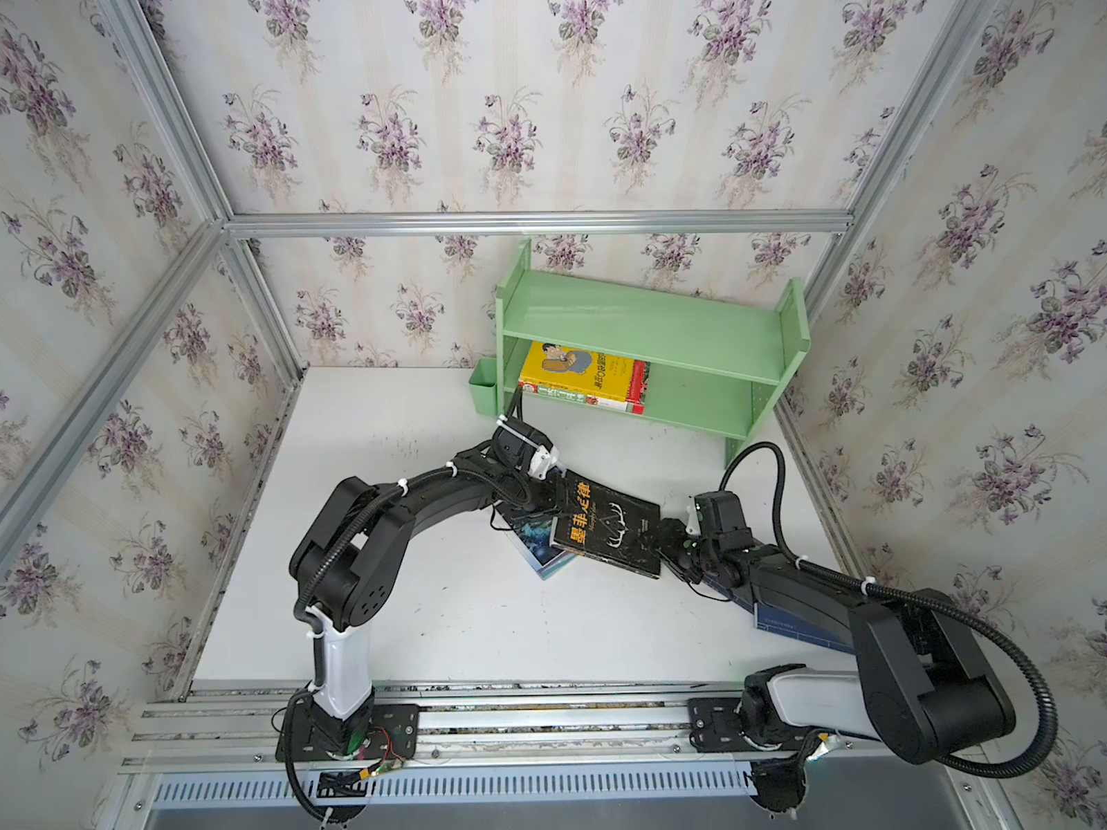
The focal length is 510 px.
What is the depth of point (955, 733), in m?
0.42
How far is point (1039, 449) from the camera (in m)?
0.67
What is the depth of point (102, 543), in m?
0.71
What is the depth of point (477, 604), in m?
0.87
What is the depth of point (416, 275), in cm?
111.5
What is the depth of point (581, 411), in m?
1.00
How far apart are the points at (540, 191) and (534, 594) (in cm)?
75.6
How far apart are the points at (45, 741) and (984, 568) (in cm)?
127.1
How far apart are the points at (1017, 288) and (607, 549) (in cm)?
70.0
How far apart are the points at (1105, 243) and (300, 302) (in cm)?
132.3
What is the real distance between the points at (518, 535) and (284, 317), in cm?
74.0
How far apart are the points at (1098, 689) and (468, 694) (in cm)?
80.3
